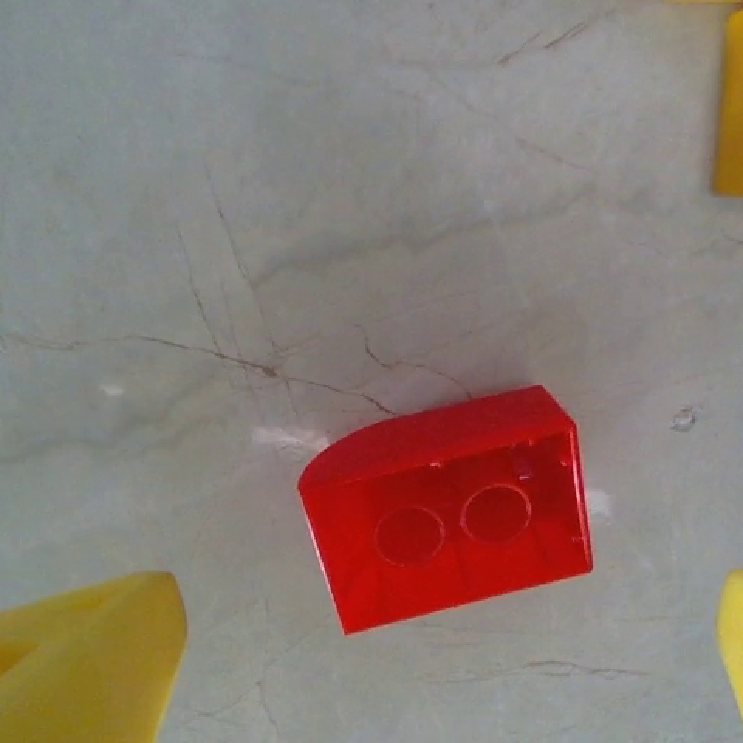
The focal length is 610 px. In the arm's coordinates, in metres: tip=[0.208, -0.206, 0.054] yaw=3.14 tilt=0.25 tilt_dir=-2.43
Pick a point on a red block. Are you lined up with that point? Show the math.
Red block: pixel (448, 506)
Where the gripper would land: (432, 549)
Gap right in the image ≈ 0.003 m
Gap up in the image ≈ 0.008 m
Image right, in the arm's axes = (cos(yaw), sin(yaw)) = (cos(3.14), sin(3.14)) = (-1.000, 0.002)
Image up, in the arm's axes = (-sin(yaw), cos(yaw)) = (-0.002, -1.000)
Move = gap right × image right + gap up × image up = 0.003 × (-1.000, 0.002) + 0.008 × (-0.002, -1.000) = (-0.003, -0.008) m
Target = tip + move = (0.208, -0.206) + (-0.003, -0.008) = (0.205, -0.214) m
Length of the move = √((-0.003)² + (-0.008)²) = 0.009 m
Lined up (within 0.02 m)? 0.009 < 0.02, so yes
